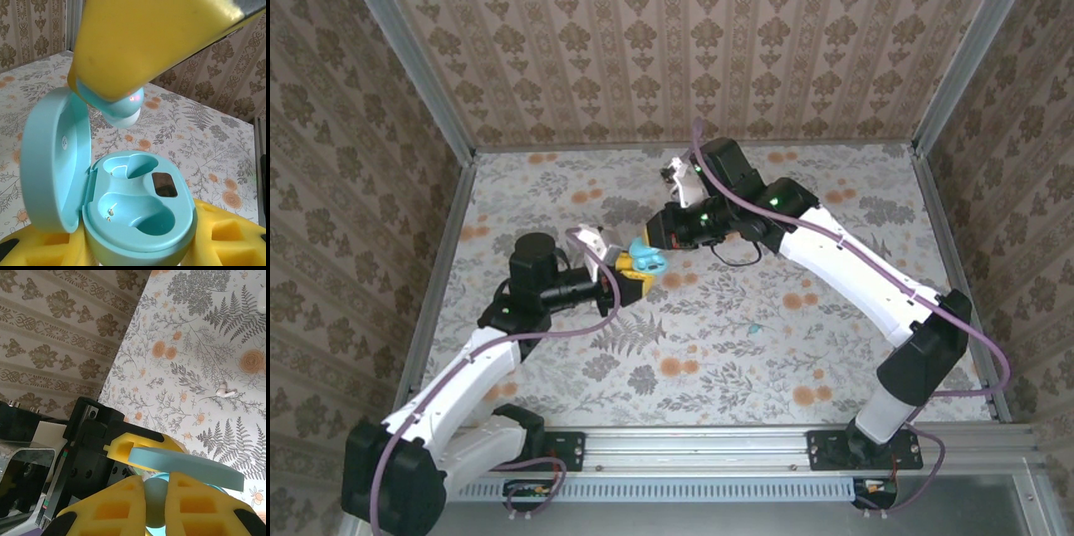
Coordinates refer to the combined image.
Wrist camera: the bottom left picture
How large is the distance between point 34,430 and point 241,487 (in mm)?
111

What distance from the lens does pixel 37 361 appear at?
58.8cm

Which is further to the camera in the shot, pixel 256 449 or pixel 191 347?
pixel 191 347

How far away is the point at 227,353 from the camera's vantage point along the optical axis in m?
0.37

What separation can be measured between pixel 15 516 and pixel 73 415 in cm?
7.2

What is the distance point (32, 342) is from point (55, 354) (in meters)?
0.06

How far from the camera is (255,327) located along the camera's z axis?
0.34m

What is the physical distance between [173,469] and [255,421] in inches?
11.18

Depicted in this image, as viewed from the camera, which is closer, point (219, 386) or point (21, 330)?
point (219, 386)

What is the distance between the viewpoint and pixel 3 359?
1.791 ft

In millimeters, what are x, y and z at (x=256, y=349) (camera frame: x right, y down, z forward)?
(200, -86, 333)

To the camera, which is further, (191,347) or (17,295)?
(17,295)

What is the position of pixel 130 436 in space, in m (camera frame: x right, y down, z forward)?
(-0.001, 0.022, 0.142)

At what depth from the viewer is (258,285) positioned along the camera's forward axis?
342 millimetres

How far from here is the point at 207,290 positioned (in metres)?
0.42

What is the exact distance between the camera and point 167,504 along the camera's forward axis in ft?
0.21

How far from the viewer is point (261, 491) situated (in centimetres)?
30.3
